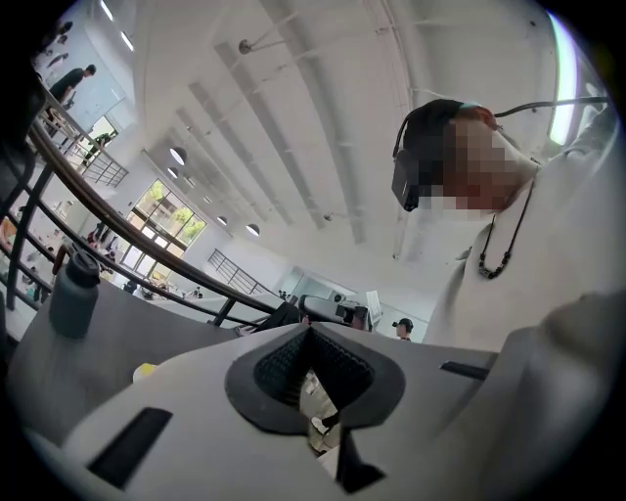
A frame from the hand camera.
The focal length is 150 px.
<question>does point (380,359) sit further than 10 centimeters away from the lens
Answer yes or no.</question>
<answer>no</answer>
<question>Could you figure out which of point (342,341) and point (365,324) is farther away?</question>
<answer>point (365,324)</answer>
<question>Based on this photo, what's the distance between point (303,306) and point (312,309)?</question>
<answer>1.6 centimeters</answer>
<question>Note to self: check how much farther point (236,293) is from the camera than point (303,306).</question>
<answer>68.6 centimeters</answer>
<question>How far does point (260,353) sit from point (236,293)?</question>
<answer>102.3 centimeters</answer>
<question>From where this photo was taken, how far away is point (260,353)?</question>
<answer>6.6 centimeters</answer>
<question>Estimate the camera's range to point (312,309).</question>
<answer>24.2 centimeters</answer>
